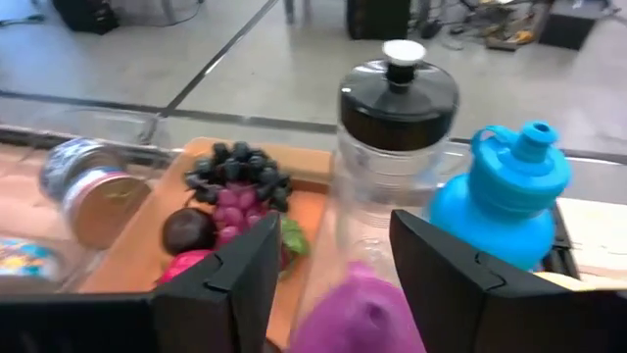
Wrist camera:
Query: Suppose a robot must pull the orange tray @ 129,270, not push it, so it lines up with the image centre. Which side of the orange tray @ 129,270 should the gripper hold, right or left? Format: JSON
Result: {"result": "right"}
Query: Which way does the blue bottle @ 491,205 travel if it's shoved outward, away from the photo's middle, left or right? Format: JSON
Result: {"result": "right"}
